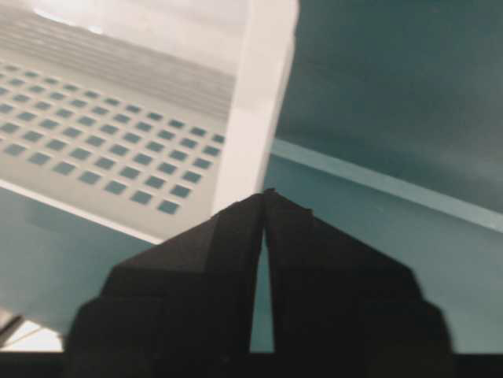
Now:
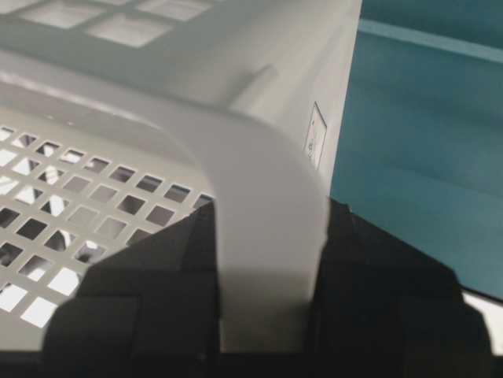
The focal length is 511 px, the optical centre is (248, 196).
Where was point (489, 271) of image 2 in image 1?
out of view
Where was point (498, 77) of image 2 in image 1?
[350, 200]
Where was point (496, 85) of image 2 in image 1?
[347, 210]
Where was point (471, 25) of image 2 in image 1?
[308, 128]
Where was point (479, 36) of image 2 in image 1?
[321, 144]
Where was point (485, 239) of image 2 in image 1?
out of view
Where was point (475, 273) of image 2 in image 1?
out of view
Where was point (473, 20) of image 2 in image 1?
[311, 122]
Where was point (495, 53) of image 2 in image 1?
[344, 169]
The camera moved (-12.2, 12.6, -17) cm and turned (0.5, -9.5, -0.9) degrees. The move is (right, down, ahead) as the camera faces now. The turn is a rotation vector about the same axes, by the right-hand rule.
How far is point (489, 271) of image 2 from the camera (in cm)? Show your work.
Match in image 1: out of view, so can't triangulate
Estimated depth ≈ 61.2 cm
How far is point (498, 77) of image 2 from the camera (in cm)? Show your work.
Match in image 1: (350, 200)
Lens distortion: small
With the camera's turn undone = (350, 200) rotated by (-0.5, 9.5, 0.9) degrees = (442, 207)
Parallax in y = 207 − 77 = 130 px
Pixels from centre = 207 − 196 = 11 px
Depth = (focal length × move down − pixels from centre × move ahead) ÷ parallax = (511 × 12.6 − 11 × (-17)) ÷ 130 = (6438.6 − (-187)) ÷ 130 = 6625.6 ÷ 130 = 51.0 cm
